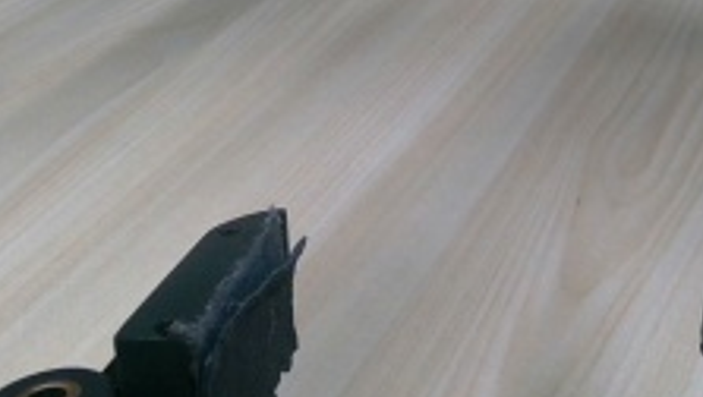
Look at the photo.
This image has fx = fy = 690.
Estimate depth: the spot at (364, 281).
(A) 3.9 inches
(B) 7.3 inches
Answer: B
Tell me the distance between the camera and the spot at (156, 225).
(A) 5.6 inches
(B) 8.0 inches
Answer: B
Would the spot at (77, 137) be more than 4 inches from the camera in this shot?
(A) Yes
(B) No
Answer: A
